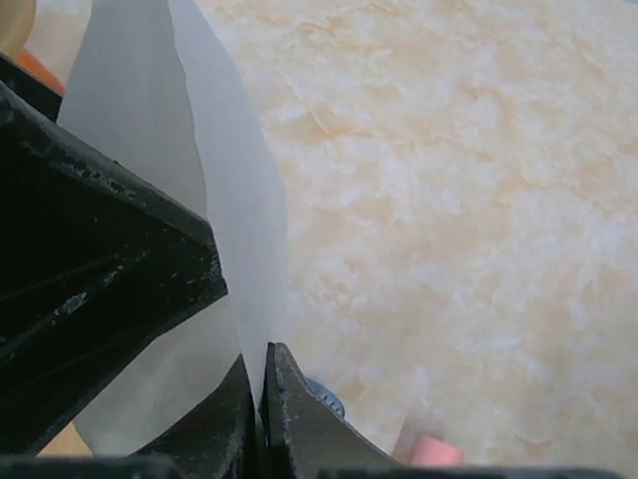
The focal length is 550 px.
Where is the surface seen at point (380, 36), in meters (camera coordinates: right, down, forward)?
(0.052, -0.171, 0.479)

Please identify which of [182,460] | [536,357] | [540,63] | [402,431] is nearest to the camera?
[182,460]

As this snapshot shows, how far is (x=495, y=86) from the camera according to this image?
48.0 cm

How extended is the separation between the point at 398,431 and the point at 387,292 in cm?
10.2

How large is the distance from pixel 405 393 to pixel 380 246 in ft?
0.368

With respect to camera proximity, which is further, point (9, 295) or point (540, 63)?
point (540, 63)

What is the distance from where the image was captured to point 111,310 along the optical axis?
0.103 meters

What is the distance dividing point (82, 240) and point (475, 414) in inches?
14.51

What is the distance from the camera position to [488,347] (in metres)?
0.414

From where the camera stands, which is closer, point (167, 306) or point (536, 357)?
point (167, 306)

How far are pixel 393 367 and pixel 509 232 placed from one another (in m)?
0.145

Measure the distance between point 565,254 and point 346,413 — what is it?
216 mm

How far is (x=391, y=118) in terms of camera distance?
45.8cm

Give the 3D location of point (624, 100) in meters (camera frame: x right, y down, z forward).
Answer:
(0.262, -0.118, 0.494)

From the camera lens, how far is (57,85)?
0.422 m

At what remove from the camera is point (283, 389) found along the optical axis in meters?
0.105

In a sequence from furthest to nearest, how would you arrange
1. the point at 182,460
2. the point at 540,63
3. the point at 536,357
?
the point at 540,63
the point at 536,357
the point at 182,460

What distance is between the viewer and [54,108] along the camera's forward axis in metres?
0.135

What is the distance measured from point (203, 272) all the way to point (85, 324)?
30mm

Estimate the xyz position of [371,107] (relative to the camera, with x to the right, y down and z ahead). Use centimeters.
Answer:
(4.2, -10.7, 45.8)

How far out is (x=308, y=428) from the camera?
0.087m

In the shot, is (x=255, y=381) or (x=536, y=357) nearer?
(x=255, y=381)

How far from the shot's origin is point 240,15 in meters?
0.467
